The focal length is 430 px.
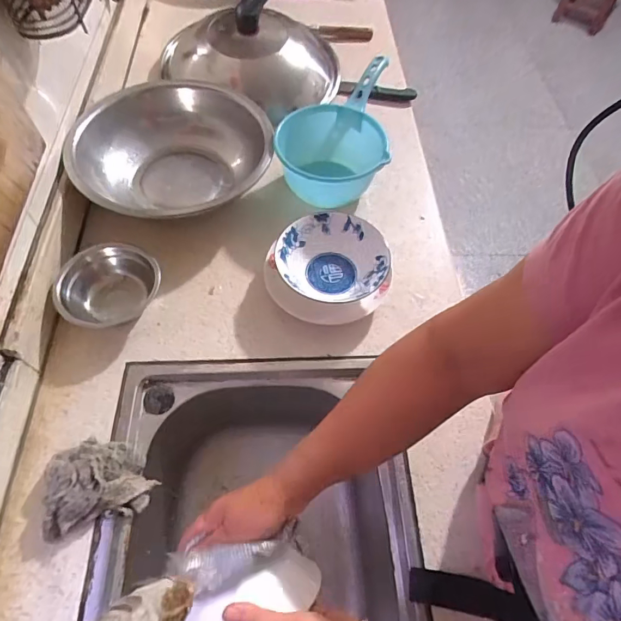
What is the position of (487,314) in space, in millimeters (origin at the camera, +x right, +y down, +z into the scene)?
(148, 3, 360)

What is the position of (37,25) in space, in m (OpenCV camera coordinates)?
(-0.322, -0.335, 0.507)

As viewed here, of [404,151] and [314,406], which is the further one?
[404,151]

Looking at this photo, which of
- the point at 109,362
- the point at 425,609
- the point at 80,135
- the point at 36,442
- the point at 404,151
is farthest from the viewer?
the point at 404,151

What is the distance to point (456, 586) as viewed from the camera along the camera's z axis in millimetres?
436

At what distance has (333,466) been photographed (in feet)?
1.32

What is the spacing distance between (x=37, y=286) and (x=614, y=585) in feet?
2.10

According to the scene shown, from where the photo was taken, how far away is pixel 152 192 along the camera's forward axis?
731 millimetres

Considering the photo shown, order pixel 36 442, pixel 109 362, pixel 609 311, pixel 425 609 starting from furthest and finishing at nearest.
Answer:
pixel 109 362 > pixel 36 442 > pixel 425 609 > pixel 609 311

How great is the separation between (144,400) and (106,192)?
33.7 centimetres

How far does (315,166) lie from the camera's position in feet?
2.57

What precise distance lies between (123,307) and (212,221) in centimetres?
19.5

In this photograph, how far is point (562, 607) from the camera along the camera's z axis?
26.6 centimetres

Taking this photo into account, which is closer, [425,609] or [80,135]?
[425,609]

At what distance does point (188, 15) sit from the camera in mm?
977

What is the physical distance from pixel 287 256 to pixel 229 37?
51.1cm

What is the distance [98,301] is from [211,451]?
0.930 feet

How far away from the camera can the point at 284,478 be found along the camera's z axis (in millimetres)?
404

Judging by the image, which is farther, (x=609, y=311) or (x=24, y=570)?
(x=24, y=570)

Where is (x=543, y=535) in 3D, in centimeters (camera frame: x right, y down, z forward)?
(16.1, 15.5, 29.7)

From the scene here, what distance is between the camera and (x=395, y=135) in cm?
81.9

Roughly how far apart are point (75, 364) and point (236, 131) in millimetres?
456

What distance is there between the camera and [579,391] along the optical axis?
24.7cm
